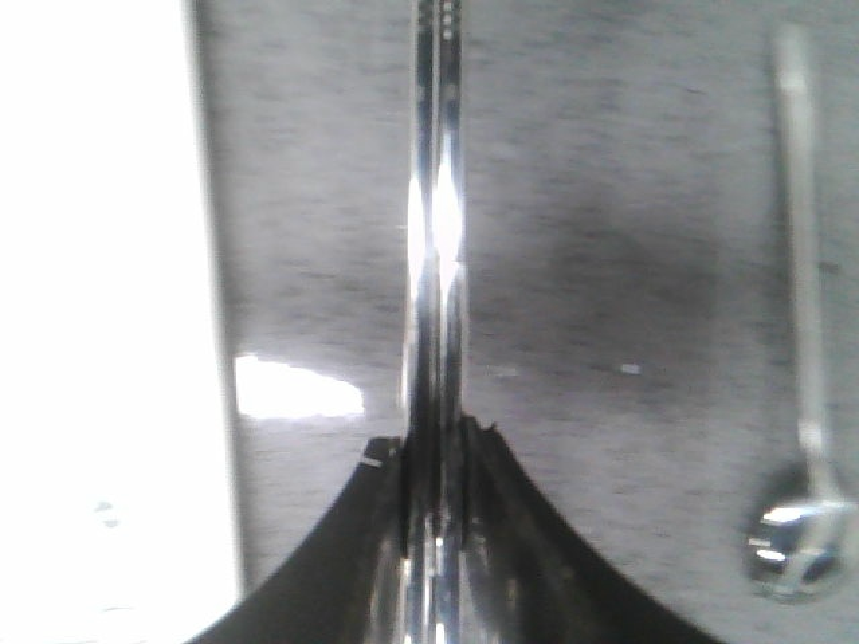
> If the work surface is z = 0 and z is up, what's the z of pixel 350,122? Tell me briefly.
Relative to the work surface, the height of pixel 350,122 is 0.0 cm.
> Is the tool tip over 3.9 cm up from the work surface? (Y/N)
Y
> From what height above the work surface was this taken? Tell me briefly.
The lens's height over the work surface is 20.3 cm.
